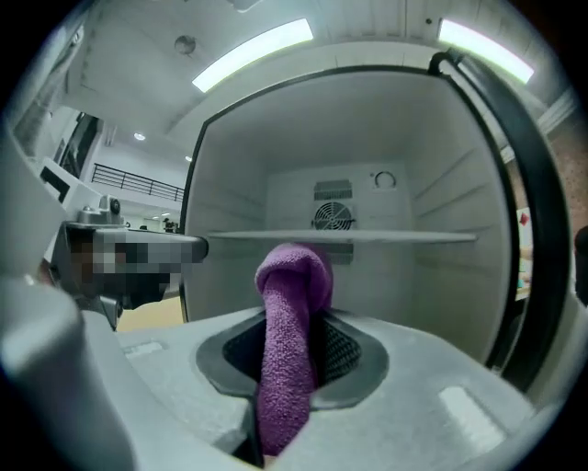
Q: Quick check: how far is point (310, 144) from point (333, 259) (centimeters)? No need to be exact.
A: 25 centimeters.
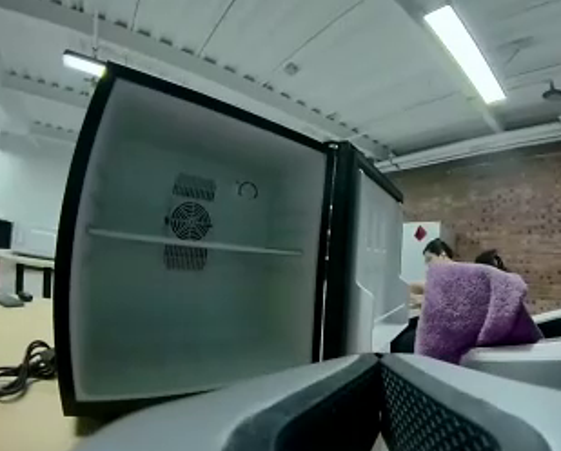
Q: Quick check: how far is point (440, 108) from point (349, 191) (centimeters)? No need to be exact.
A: 304 centimeters.
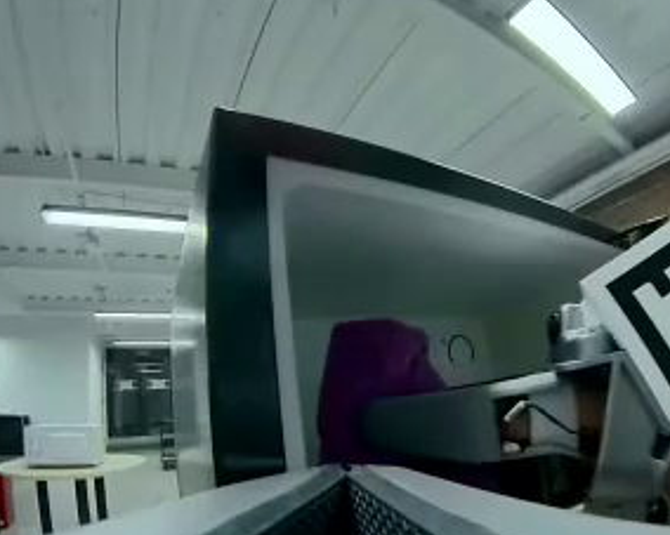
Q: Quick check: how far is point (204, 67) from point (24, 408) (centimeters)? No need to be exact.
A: 452 centimeters.
